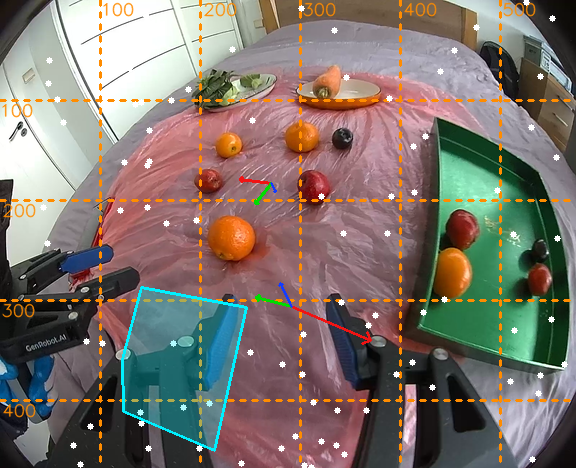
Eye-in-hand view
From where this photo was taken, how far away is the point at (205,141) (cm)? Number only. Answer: 32.3
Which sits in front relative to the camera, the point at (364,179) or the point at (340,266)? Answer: point at (340,266)
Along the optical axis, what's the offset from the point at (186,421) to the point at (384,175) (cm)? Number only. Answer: 17.2
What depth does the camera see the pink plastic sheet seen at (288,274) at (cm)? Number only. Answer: 17.6
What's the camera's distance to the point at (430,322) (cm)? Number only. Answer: 13.4
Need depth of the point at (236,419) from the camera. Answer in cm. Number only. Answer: 11.9
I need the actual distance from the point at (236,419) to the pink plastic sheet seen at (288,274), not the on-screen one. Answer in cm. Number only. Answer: 12.3
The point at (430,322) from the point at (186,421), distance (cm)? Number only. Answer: 16.9
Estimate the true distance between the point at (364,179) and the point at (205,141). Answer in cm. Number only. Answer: 25.8
